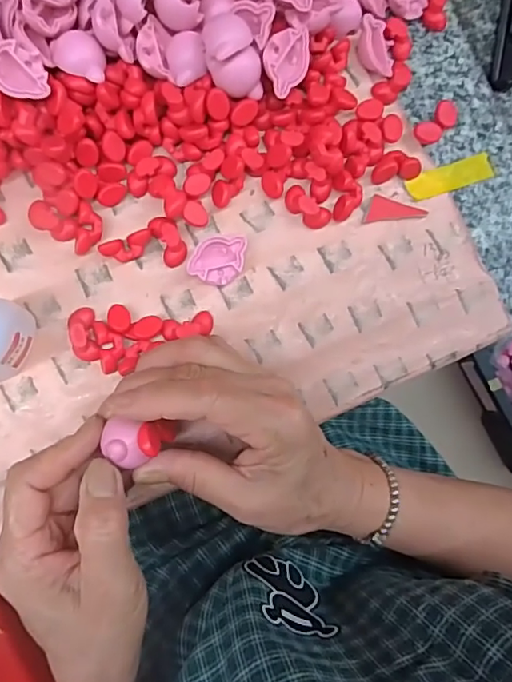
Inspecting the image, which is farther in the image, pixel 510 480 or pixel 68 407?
pixel 510 480

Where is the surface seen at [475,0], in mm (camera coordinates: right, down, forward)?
(153, -239, 374)

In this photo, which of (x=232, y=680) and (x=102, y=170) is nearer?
(x=232, y=680)

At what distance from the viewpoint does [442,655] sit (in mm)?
229

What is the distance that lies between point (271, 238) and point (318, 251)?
0.099 feet

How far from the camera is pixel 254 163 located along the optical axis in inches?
12.52

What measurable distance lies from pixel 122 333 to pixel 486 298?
0.232 m

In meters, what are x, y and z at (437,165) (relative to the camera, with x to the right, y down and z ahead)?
(0.119, -0.116, 0.352)

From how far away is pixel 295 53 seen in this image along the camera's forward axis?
307 mm

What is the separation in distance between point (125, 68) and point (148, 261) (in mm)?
111

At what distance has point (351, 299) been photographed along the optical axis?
1.096 ft

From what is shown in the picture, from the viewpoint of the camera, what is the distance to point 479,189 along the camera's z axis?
353mm

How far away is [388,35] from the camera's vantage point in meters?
0.343

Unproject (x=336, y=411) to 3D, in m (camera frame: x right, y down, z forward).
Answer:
(0.050, 0.044, 0.334)

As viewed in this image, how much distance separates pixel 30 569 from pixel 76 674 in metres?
0.059

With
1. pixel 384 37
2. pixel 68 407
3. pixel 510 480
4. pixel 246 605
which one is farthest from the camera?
pixel 510 480

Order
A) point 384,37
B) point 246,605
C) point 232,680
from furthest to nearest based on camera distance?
point 384,37
point 246,605
point 232,680

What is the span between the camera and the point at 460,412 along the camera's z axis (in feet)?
3.725

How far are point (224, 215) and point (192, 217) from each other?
0.077 ft

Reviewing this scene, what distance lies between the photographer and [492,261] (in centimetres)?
35.2

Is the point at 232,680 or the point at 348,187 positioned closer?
the point at 232,680

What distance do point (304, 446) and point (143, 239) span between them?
153 millimetres

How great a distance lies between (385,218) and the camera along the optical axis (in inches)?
13.30
